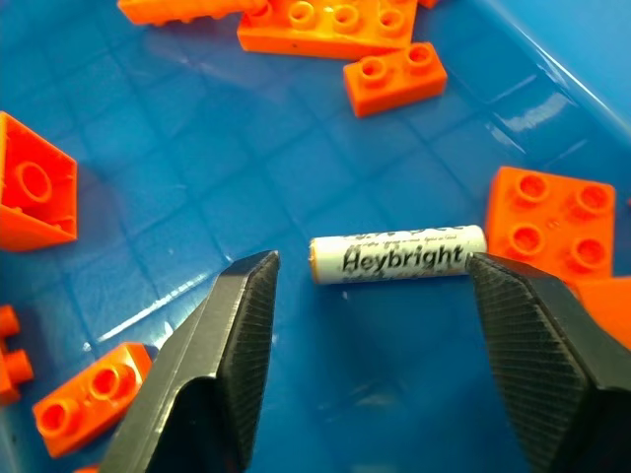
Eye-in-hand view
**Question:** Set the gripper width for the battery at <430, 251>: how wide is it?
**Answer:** 0.013 m.

